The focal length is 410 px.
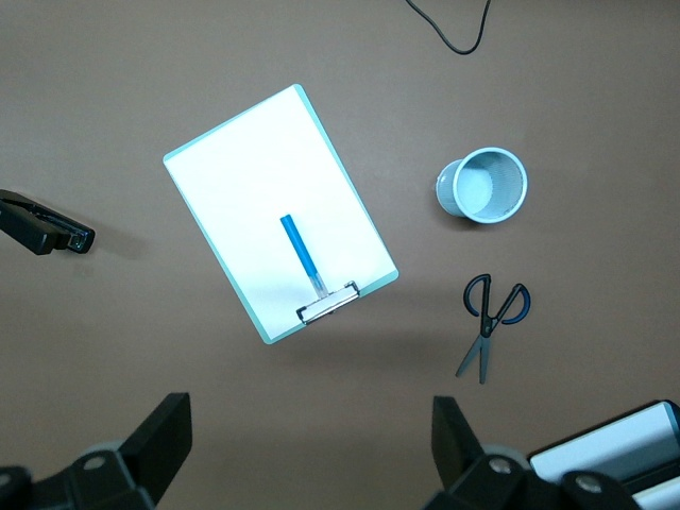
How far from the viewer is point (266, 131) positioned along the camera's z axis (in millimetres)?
576

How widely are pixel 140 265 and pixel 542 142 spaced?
602mm

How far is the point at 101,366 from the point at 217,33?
0.512 meters

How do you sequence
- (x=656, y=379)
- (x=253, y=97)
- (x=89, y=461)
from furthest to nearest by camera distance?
(x=656, y=379)
(x=253, y=97)
(x=89, y=461)

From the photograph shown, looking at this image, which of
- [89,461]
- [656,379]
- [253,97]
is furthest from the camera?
[656,379]

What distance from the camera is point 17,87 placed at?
572 millimetres

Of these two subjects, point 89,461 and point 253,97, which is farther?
point 253,97

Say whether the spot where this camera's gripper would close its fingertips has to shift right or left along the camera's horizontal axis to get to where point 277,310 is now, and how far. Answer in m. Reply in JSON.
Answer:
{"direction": "left", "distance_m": 0.084}

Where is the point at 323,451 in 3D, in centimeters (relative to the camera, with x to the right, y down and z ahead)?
(-2.9, 29.6, 62.4)

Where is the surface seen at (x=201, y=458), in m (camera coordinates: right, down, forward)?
(-0.217, 0.309, 0.626)

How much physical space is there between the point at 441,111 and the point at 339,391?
432mm

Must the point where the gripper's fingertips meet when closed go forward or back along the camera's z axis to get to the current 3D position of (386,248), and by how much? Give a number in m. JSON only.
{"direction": "forward", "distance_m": 0.429}

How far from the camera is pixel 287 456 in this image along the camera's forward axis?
2.050ft

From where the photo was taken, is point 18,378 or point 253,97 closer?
point 253,97

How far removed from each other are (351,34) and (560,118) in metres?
0.316

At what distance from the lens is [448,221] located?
58.9 centimetres

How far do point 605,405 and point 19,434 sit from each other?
89.0 centimetres

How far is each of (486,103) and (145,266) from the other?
0.540m

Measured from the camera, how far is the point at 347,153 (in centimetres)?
58.0

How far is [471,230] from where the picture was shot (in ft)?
1.935

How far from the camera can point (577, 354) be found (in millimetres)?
607

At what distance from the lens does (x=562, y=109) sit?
572 mm

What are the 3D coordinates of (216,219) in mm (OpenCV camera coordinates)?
(-181, -54, 588)

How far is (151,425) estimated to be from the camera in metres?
0.125

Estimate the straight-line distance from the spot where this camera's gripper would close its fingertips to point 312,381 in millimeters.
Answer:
468

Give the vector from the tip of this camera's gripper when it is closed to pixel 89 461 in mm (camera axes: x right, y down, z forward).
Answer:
(-54, -7, -59)
